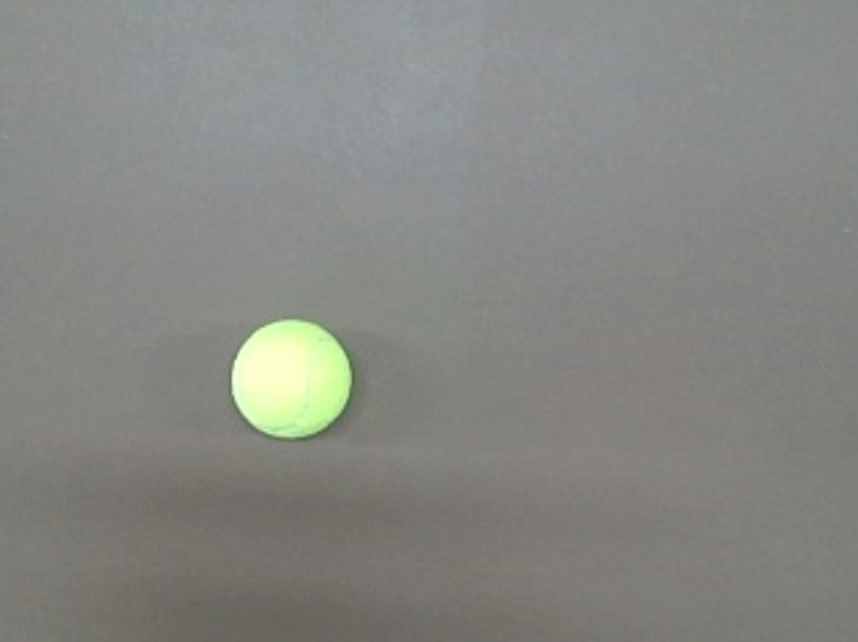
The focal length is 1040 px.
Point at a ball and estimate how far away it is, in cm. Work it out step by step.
Location: (291, 379)
Edges: (230, 380), (353, 380)
Size in pixels = 353 - 230 = 123 px
Real size ≈ 6.8 cm
Depth = focal length * real size / size in pixels = 1040 * 6.8 / 123 = 57.5 cm
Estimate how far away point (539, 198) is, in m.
0.60
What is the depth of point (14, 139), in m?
0.60
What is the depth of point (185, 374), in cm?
61.3
